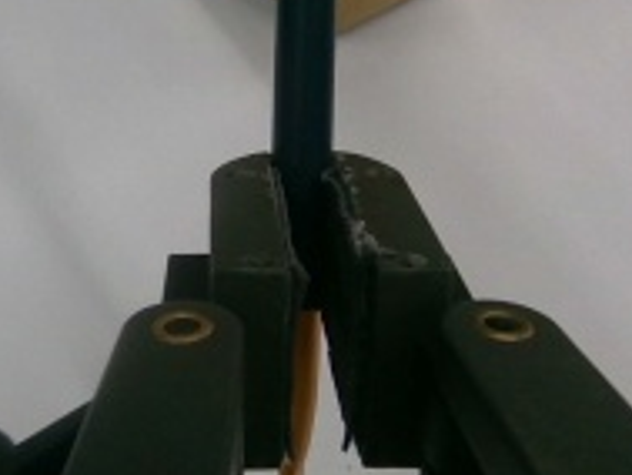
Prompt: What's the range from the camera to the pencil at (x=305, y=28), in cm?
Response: 10.2 cm.

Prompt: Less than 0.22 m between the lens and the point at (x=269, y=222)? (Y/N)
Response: Y.

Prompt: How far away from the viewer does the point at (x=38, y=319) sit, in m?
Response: 0.169 m.

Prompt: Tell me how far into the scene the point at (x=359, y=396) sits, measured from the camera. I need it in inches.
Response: 3.3 in.

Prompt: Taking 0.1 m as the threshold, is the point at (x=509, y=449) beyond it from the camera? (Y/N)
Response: N.

